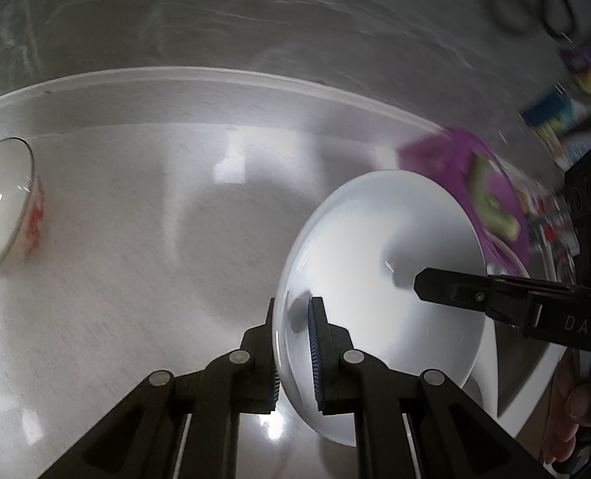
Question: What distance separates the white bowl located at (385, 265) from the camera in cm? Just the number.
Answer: 15.3

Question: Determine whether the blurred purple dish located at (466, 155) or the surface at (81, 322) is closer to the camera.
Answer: surface at (81, 322)

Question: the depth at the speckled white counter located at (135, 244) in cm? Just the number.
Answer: 17.5

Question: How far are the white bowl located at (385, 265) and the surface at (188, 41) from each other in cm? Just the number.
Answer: 25.4

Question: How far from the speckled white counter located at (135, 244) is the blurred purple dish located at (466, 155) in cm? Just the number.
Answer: 39.8

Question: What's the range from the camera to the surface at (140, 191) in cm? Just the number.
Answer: 19.1

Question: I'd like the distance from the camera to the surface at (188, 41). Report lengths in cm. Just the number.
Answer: 17.4

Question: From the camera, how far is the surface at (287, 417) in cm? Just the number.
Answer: 16.5

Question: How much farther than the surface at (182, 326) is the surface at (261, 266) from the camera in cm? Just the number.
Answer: 4.2

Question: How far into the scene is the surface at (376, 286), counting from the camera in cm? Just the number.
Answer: 15.3

